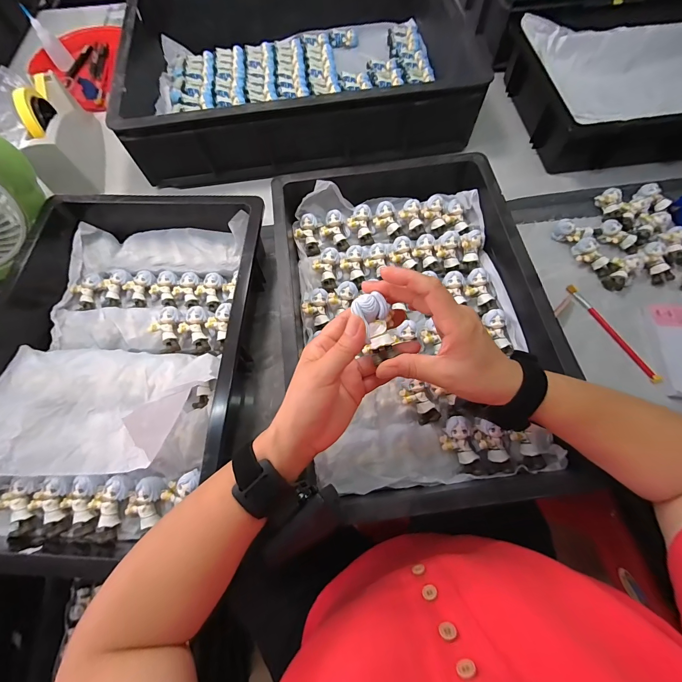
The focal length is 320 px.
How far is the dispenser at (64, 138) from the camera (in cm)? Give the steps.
Opposite edges: (53, 75), (54, 193)
Real size ≈ 20.3 cm
Size in pixels = √((54 - 53)² + (193 - 75)²) = 118 px
Depth = focal length · real size / size in pixels = 320 · 20.3 / 118 = 55.1 cm
